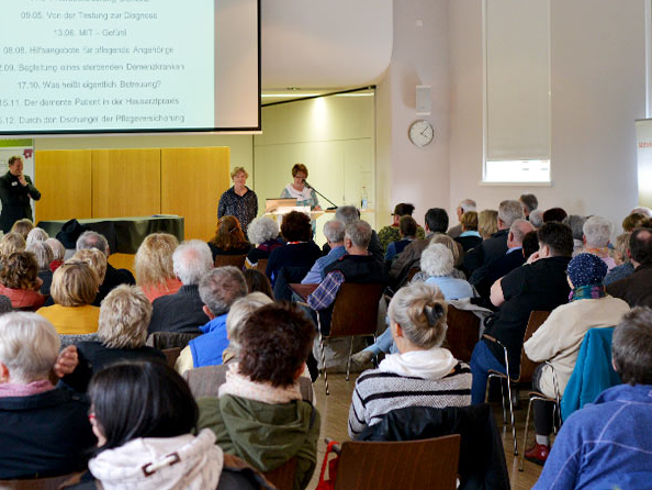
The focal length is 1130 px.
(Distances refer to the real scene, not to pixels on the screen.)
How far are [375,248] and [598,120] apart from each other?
4.29 meters

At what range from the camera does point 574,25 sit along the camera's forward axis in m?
12.1

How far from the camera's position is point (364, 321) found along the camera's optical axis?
7.41 meters

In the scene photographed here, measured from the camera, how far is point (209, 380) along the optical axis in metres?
3.88

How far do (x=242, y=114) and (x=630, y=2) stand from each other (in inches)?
160

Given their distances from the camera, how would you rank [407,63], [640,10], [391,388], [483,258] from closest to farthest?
[391,388] < [483,258] < [640,10] < [407,63]

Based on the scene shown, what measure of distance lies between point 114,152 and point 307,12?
118 inches

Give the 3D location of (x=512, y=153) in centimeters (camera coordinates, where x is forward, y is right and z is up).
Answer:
(1330, 215, 106)

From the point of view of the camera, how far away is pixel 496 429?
137 inches

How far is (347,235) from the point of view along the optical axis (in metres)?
7.48

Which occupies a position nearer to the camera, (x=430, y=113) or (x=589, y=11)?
(x=589, y=11)

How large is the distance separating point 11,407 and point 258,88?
925 cm

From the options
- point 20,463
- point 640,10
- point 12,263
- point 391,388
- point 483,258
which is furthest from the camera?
point 640,10

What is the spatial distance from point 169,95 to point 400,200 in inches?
143

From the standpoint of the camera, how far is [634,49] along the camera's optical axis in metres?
11.2

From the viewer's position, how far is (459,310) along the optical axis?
20.6 feet

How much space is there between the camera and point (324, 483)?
3.50 meters

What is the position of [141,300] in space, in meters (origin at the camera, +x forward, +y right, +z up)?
(4.09, -0.68, -0.20)

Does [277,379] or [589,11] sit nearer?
[277,379]

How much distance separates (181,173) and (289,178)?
3.59 metres

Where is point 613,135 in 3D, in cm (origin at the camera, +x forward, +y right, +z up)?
(1156, 287, 109)

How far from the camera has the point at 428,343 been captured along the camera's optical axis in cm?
373
